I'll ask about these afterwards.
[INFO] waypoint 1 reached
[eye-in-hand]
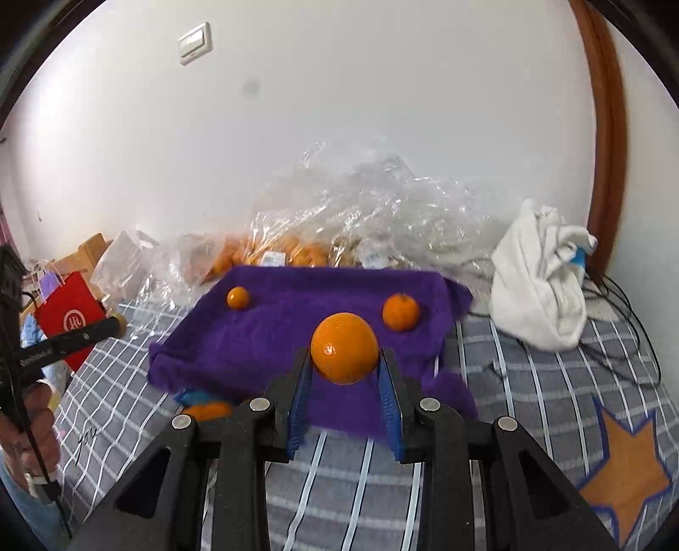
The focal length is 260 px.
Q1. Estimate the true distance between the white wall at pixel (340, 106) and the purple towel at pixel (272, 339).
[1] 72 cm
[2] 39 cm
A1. 2

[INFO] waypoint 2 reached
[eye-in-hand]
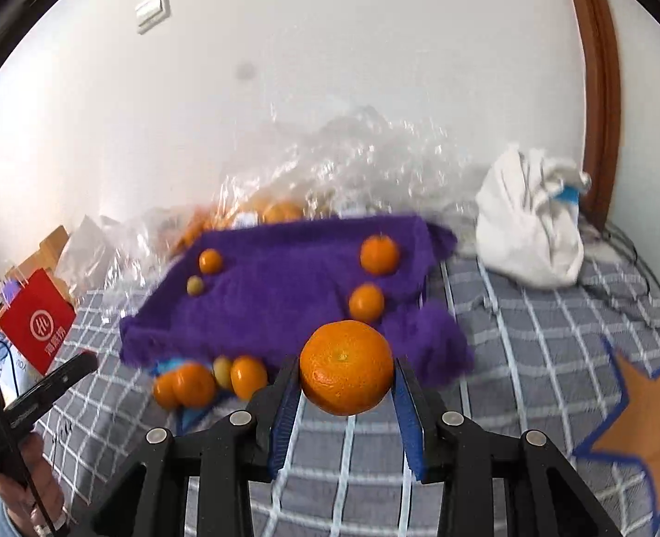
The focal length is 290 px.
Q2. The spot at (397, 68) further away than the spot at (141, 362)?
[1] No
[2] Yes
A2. 2

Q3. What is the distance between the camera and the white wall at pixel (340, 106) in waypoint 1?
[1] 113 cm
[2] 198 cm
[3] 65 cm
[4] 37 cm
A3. 4

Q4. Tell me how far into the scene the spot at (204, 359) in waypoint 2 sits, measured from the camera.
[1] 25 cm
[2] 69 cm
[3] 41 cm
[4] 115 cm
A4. 1

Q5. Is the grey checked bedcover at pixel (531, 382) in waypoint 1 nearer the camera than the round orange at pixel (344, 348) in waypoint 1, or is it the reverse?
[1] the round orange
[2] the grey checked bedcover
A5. 1

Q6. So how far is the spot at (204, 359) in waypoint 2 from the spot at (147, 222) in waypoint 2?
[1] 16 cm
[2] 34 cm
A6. 2

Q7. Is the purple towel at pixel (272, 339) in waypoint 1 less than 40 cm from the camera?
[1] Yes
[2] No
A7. 1

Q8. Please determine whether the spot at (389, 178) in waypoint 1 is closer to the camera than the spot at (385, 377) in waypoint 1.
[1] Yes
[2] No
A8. 2

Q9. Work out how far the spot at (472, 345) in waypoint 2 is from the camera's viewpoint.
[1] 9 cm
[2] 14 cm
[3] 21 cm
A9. 3

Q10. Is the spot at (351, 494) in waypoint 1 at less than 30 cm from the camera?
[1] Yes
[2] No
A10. 1

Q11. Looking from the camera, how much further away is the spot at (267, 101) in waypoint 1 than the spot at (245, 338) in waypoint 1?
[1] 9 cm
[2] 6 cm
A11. 2

